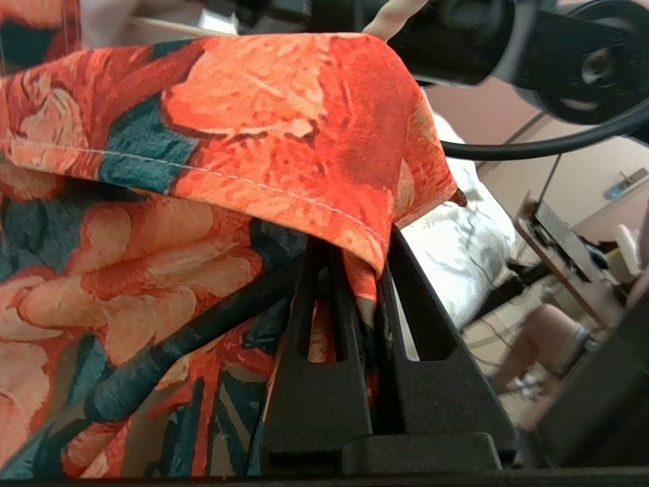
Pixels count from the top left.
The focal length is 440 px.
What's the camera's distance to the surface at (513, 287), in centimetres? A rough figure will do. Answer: 129 centimetres, roughly.
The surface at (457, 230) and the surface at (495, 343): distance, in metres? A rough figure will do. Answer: About 0.71 metres apart.
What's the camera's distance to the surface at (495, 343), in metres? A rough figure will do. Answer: I'd estimate 1.73 metres.
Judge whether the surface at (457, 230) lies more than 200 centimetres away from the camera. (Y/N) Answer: N.
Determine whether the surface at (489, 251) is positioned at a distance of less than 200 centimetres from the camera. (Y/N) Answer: Y.
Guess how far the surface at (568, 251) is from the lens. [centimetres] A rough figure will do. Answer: Close to 128 centimetres.
